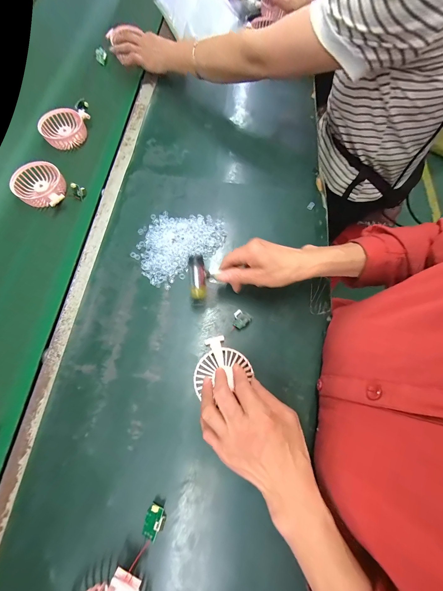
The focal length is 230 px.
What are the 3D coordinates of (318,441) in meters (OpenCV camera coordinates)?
(0.121, 0.182, 0.283)

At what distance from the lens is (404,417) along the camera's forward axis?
7.75 inches

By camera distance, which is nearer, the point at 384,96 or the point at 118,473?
the point at 118,473

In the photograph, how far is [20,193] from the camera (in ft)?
1.37

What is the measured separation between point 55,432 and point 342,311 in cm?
45.5

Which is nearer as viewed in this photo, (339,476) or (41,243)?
(339,476)

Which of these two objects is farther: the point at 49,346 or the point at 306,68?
the point at 306,68

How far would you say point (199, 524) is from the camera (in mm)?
285

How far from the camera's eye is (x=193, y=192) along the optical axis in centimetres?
45.8

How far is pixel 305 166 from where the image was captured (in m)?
0.48

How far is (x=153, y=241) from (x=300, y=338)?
11.78 inches

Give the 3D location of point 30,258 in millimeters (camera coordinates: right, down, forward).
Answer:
(-346, -66, 412)

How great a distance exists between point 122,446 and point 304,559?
238mm

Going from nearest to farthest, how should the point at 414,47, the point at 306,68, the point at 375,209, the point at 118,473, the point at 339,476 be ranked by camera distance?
1. the point at 339,476
2. the point at 118,473
3. the point at 414,47
4. the point at 306,68
5. the point at 375,209

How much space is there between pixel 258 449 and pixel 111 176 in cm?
53.7

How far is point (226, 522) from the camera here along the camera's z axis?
287 millimetres

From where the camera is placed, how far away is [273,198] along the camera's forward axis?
0.45 metres

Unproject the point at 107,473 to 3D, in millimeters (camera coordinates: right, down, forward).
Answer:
(-150, 235, 299)

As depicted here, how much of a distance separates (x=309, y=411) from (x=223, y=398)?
0.16 meters

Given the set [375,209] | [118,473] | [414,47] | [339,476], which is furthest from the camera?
[375,209]

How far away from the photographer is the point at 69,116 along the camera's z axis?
491 mm

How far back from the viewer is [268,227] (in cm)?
44.3

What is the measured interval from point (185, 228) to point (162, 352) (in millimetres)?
221
